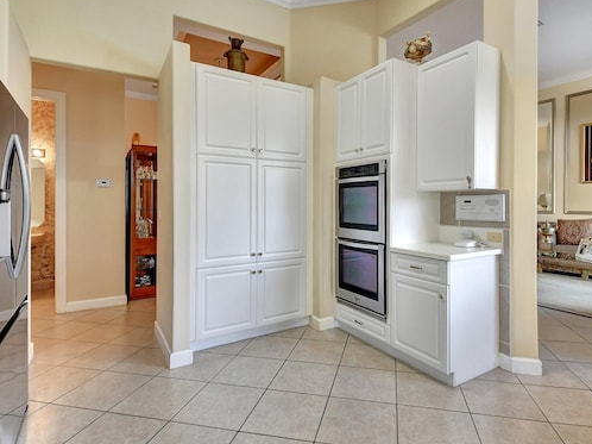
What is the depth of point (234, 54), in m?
3.295
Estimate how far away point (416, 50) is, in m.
2.896
